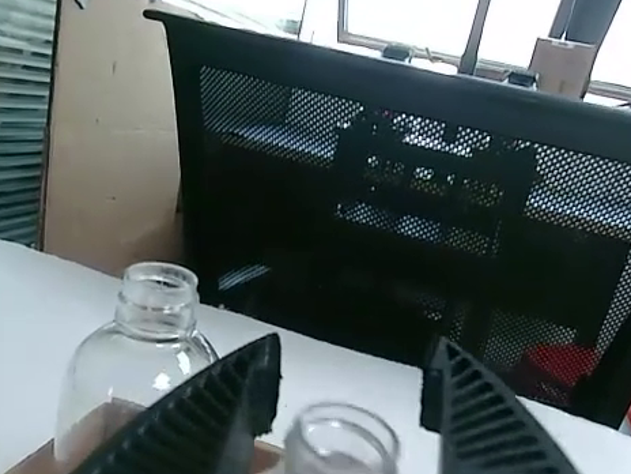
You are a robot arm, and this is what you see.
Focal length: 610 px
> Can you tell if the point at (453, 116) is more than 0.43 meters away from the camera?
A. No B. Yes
B. Yes
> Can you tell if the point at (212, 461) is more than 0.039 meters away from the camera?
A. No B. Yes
B. Yes
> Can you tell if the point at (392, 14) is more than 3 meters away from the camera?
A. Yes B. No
B. No
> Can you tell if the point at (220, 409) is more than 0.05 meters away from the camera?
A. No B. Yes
B. Yes
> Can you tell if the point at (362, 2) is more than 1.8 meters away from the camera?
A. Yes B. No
A. Yes
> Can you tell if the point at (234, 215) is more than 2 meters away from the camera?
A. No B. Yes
A. No
